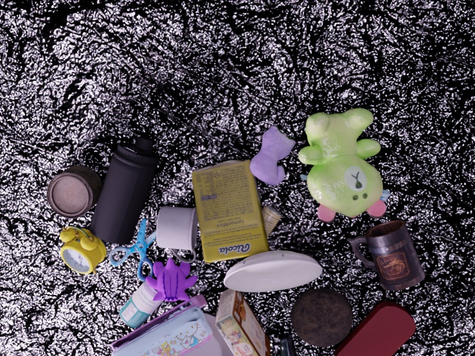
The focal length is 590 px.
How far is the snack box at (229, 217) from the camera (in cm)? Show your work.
Opposite edges: (221, 163), (237, 258)
True size across the view ≈ 18.0 cm
Size in pixels = √((237 − 221)² + (258 − 163)²) = 96 px
Depth = focal length × true size ÷ size in pixels = 590 × 18.0 ÷ 96 = 110.6 cm
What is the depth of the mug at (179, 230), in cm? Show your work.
Opposite edges: (179, 206), (180, 259)
True size across the view ≈ 10.2 cm
Size in pixels = √((180 − 179)² + (259 − 206)²) = 53 px
Depth = focal length × true size ÷ size in pixels = 590 × 10.2 ÷ 53 = 113.5 cm
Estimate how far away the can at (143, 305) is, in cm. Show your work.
Opposite edges: (155, 290), (125, 323)
True size across the view ≈ 9.2 cm
Size in pixels = √((155 − 125)² + (323 − 290)²) = 45 px
Depth = focal length × true size ÷ size in pixels = 590 × 9.2 ÷ 45 = 120.6 cm
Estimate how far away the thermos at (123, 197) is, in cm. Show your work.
Opposite edges: (143, 136), (107, 242)
True size across the view ≈ 21.1 cm
Size in pixels = √((143 − 107)² + (242 − 136)²) = 112 px
Depth = focal length × true size ÷ size in pixels = 590 × 21.1 ÷ 112 = 111.2 cm
